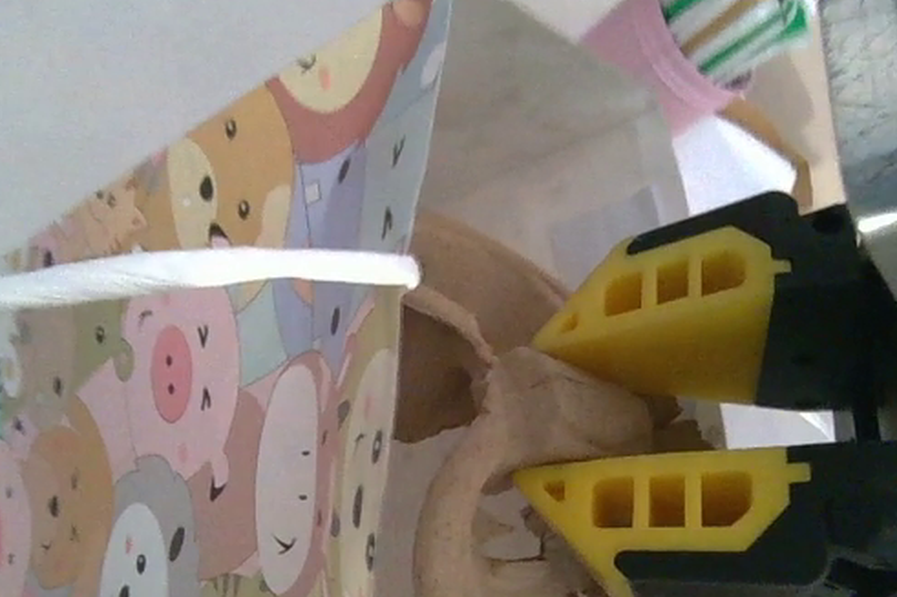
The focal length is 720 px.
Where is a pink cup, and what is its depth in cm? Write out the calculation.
Pixel: (631, 39)
Edges: (616, 8), (711, 112)
Size in pixels = sqrt((711 - 616)**2 + (112 - 8)**2) = 141 px
True size ~ 9.6 cm
Depth = focal length * true size / size in pixels = 720 * 9.6 / 141 = 49.0 cm
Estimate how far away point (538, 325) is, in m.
0.209
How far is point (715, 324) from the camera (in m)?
0.158
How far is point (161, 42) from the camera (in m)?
0.423
